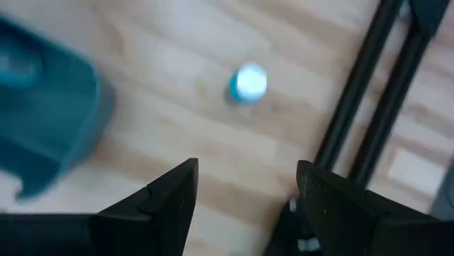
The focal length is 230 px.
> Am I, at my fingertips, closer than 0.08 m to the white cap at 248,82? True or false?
False
